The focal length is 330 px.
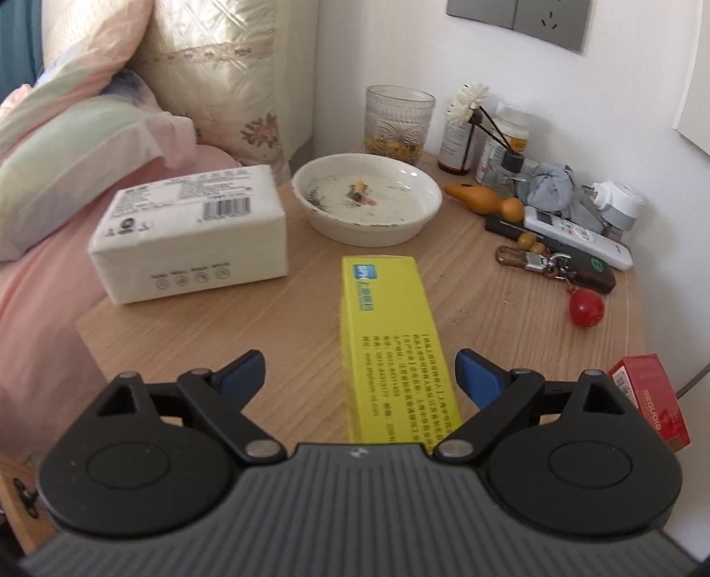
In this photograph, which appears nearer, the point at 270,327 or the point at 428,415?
the point at 428,415

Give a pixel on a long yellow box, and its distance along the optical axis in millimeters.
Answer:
(391, 337), 143 millimeters

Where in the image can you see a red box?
(652, 400)

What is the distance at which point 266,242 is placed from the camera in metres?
0.204

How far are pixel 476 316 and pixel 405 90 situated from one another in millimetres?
269

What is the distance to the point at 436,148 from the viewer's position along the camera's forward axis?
427 mm

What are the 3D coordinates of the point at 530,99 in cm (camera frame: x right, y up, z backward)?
(20.9, 21.8, -32.6)

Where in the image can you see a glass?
[397, 120]

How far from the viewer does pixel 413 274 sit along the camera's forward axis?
172mm

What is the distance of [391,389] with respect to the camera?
0.124 metres

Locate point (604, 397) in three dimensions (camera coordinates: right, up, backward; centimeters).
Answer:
(6.8, -3.4, -6.9)

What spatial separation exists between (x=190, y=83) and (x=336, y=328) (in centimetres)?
45.1

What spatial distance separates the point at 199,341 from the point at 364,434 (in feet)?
0.420

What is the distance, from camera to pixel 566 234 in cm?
29.0

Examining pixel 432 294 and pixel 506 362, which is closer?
pixel 506 362

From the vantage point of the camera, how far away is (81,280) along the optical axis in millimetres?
254

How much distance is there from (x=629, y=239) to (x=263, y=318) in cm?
45.8

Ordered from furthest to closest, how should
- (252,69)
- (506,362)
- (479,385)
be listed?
(252,69)
(506,362)
(479,385)

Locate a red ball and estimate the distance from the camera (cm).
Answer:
[586,309], 21.1 cm

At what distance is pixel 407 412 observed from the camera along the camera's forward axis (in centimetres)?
11.7

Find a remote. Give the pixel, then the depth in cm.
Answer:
[577, 231], 29.6 cm

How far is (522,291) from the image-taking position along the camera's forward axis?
246 mm

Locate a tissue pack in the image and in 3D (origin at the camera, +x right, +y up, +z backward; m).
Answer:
(191, 231), at (-0.102, 0.027, -0.180)
